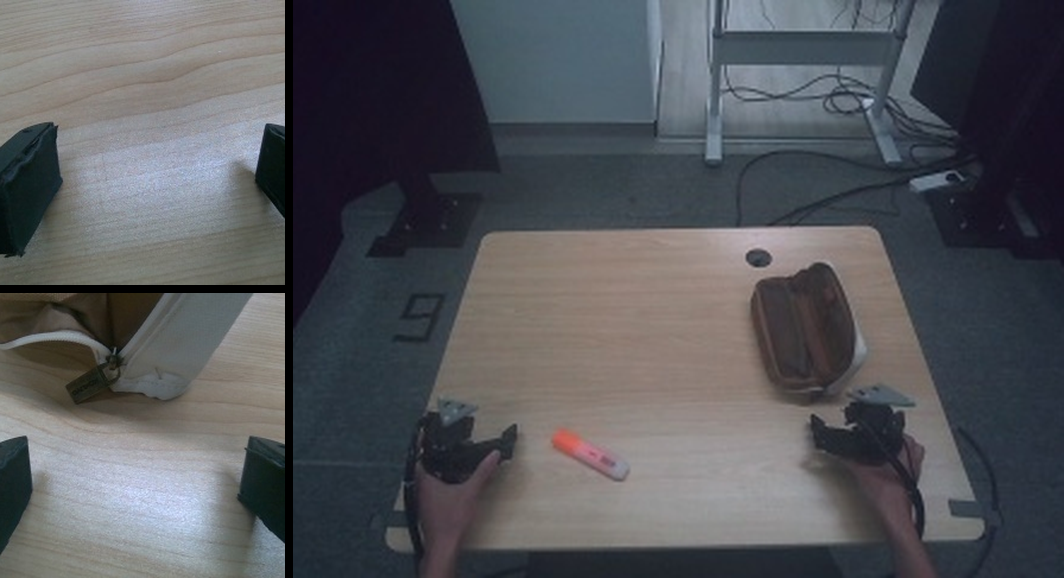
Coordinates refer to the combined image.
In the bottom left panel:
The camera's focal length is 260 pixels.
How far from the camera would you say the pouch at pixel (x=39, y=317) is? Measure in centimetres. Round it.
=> ~9 centimetres
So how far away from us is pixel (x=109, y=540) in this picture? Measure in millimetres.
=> ~94 millimetres
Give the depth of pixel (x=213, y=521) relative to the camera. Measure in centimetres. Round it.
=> ~10 centimetres
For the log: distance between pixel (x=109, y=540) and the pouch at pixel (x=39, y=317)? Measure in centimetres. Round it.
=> ~8 centimetres
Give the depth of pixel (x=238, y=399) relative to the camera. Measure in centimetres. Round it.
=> ~13 centimetres
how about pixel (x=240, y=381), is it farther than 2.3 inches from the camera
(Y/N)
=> Y
